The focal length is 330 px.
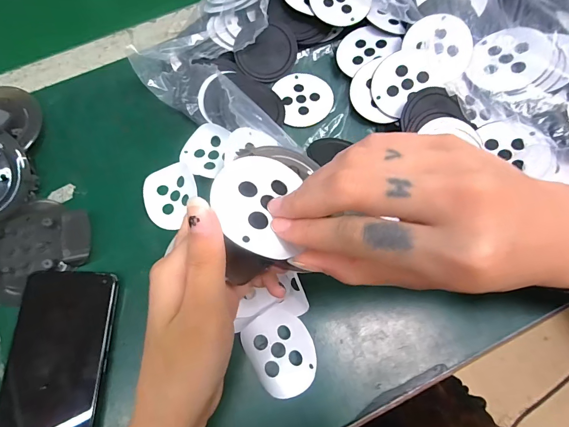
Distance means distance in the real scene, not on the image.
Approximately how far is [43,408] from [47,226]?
0.137 metres

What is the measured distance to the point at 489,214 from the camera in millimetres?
120

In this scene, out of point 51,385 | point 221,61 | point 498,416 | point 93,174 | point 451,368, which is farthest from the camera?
point 498,416

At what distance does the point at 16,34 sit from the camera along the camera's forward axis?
0.684 meters

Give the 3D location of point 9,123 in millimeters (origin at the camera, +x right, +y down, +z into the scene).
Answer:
(-248, -81, 284)

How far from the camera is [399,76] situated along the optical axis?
0.318 metres

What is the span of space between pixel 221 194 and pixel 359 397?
0.189 metres

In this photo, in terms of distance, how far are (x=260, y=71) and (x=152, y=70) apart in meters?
0.104

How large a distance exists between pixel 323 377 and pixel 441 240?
17.8 centimetres

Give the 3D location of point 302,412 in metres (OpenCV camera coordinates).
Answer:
(0.013, 0.147, 0.246)

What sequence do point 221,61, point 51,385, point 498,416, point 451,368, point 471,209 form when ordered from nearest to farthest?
point 471,209, point 51,385, point 451,368, point 221,61, point 498,416

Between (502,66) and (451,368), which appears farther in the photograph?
(502,66)

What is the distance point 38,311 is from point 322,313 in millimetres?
223

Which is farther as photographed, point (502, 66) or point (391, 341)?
point (502, 66)

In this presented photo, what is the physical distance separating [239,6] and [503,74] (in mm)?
251

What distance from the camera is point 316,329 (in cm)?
26.5

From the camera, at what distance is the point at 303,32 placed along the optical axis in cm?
34.2

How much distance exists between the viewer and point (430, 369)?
25.8cm

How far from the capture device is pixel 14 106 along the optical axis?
300 mm

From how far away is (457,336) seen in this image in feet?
0.882

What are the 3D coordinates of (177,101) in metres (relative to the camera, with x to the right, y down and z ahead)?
(-0.102, -0.106, 0.310)

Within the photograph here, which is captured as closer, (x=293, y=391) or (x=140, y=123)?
(x=293, y=391)

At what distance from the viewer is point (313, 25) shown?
34.4cm
